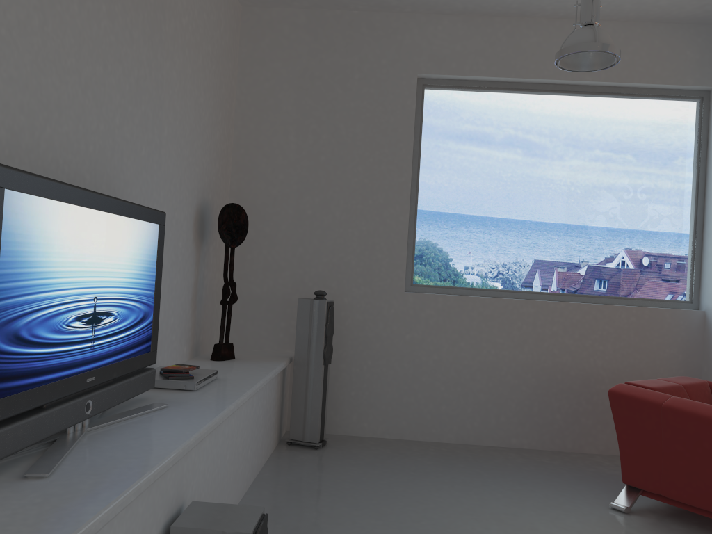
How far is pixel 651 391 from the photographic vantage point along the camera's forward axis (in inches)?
147

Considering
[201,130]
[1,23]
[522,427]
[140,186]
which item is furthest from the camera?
[522,427]

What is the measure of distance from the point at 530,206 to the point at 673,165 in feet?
3.98

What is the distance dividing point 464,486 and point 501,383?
1231 millimetres

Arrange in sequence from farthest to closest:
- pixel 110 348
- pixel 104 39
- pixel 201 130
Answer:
pixel 201 130
pixel 104 39
pixel 110 348

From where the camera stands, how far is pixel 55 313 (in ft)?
6.84

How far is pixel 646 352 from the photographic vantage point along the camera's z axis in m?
4.94

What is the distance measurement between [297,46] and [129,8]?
7.36ft

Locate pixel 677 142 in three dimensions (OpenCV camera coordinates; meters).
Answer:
(2.65, -1.03, 5.09)

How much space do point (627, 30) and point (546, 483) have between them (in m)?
3.60

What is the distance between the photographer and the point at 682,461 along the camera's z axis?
3512mm

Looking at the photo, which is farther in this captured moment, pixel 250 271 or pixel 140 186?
pixel 250 271

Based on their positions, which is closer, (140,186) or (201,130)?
(140,186)

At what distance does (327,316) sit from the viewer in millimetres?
4636

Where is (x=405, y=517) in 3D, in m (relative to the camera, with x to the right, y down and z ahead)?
(0.27, 1.38, 3.39)

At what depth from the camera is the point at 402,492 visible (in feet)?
12.4

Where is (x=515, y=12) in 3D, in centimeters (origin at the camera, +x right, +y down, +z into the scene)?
(128, -204, 496)

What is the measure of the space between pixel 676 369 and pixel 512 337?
1.33 meters

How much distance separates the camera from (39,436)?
2.03 m

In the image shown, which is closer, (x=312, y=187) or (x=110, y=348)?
(x=110, y=348)

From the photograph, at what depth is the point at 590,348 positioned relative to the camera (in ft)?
16.3

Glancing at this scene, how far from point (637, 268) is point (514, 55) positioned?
6.64 feet

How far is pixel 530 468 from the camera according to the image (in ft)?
14.6
